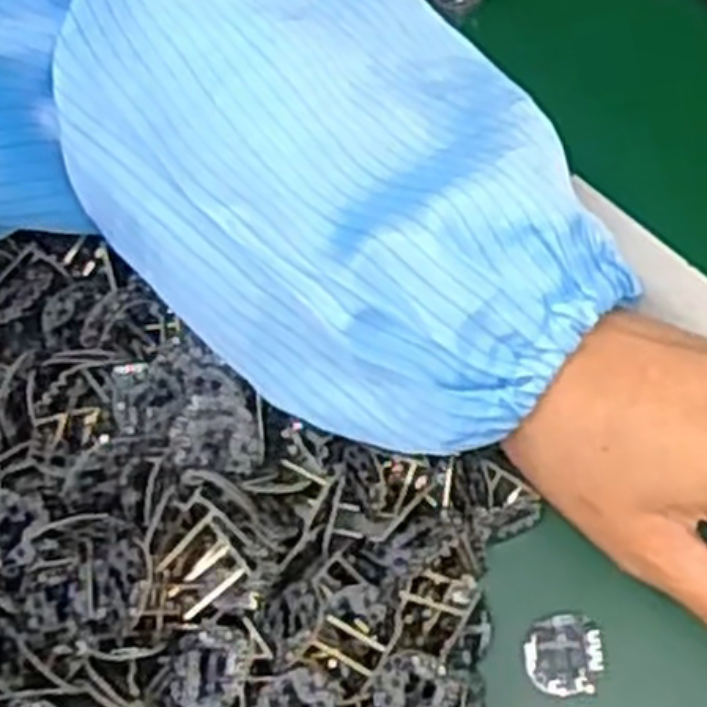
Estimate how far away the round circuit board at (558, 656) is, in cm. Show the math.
Endpoints: (563, 612), (563, 701)
Real size ≈ 2.8 cm
Apparent size = 701 - 612 = 89 px
Focal length ≈ 1120 px
Distance from the camera = focal length · real size / apparent size = 1120 · 2.8 / 89 = 35.2 cm
